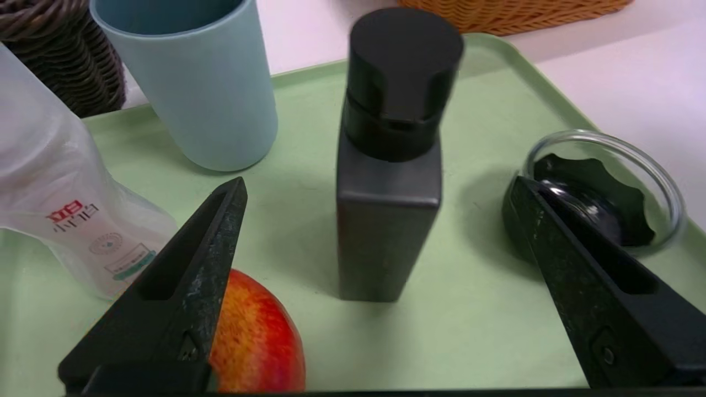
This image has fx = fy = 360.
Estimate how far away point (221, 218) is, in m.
0.099
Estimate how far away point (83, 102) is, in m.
0.242
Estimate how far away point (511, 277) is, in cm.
20.5
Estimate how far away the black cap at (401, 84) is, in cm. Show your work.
True size ~ 3.0 cm
Edge pixels: (348, 69), (448, 98)
Size in the image = sqrt((448 - 348)**2 + (98 - 69)**2) = 104 px
Depth = focal length * true size / size in the image = 360 * 3.0 / 104 = 10.4 cm
